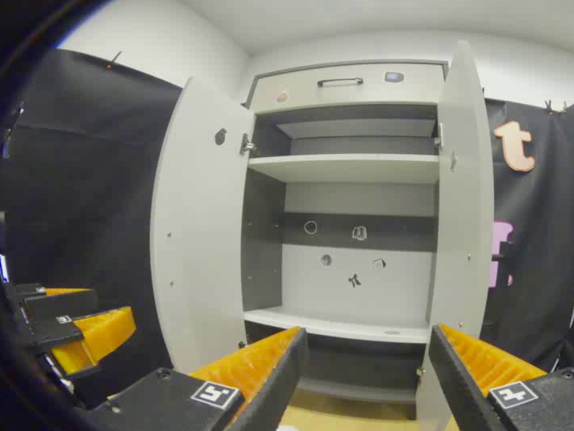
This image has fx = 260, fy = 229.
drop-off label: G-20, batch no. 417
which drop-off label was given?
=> G-20
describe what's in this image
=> An open, mostly empty white and grey cabinet with stickers on it stands between black sheets hung on the walls, with orange and black gripper fingers in the foreground.
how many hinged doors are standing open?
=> Two doors are open.
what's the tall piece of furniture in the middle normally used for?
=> Storing things
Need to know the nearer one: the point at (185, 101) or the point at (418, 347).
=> the point at (185, 101)
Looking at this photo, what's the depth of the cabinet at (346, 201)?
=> 798mm
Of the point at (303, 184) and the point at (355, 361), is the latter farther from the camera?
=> no
